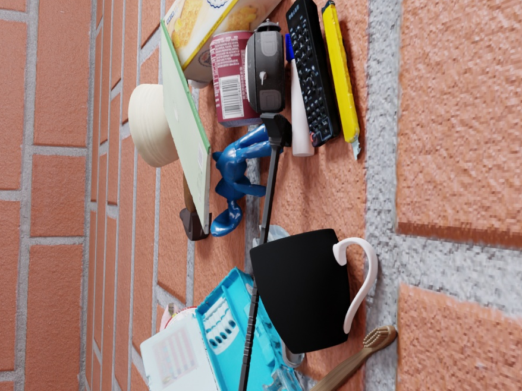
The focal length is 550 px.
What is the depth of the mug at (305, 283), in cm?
49.4
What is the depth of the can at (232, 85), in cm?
68.5
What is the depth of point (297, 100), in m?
0.573
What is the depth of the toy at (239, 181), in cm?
69.7
